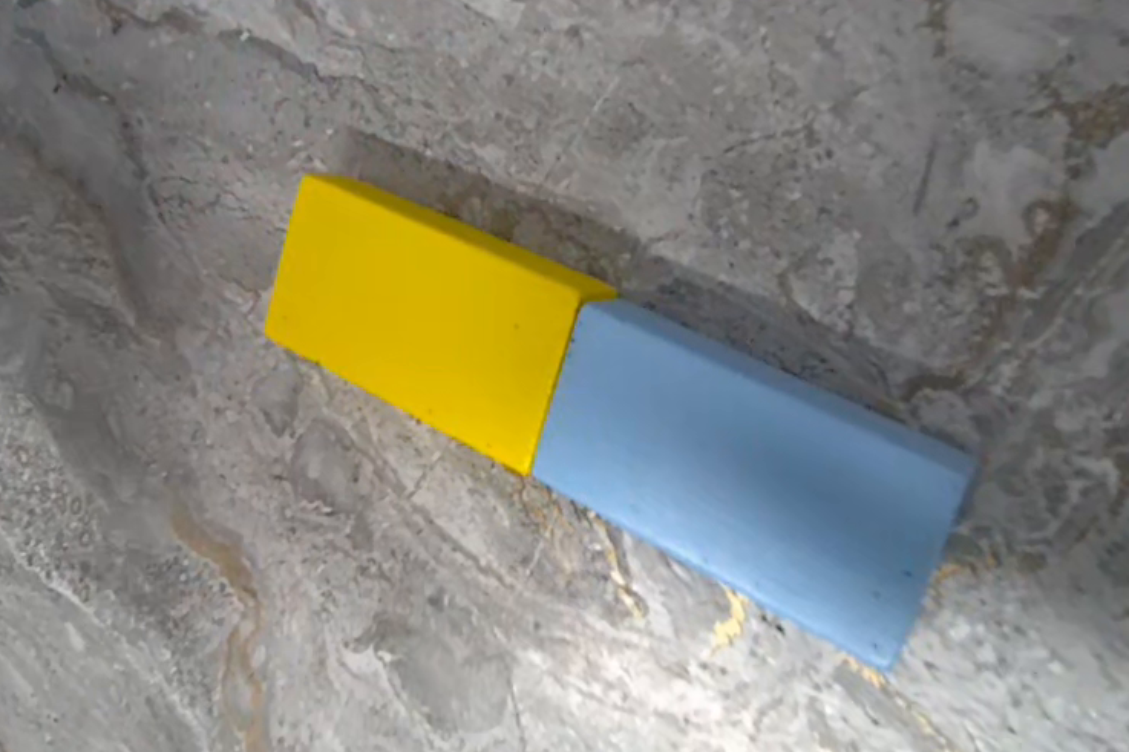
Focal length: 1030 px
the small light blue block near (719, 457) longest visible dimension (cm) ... 6
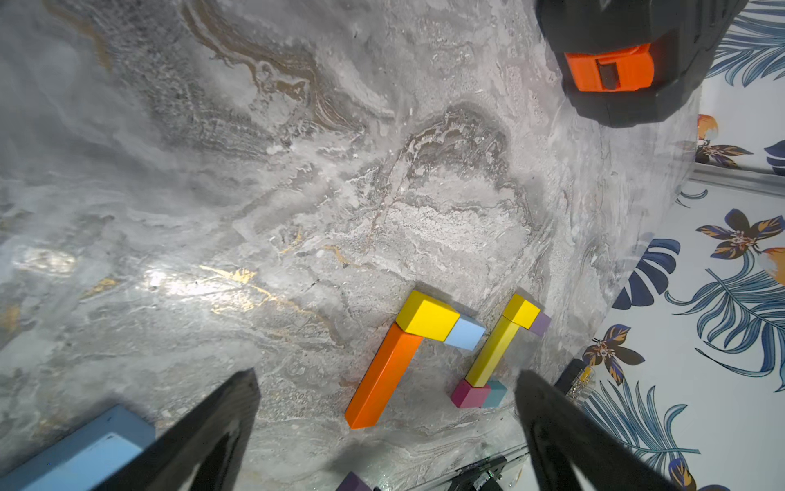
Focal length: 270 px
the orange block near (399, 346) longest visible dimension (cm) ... 9
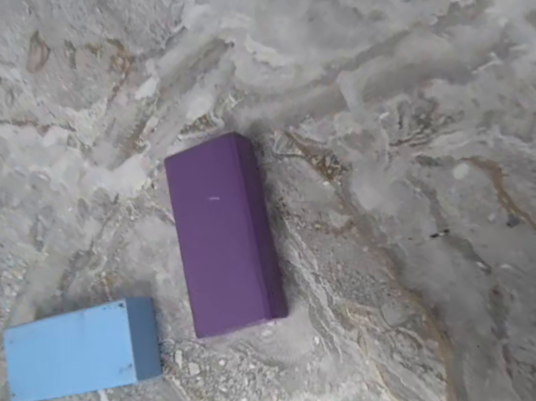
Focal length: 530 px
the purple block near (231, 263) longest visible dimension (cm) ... 6
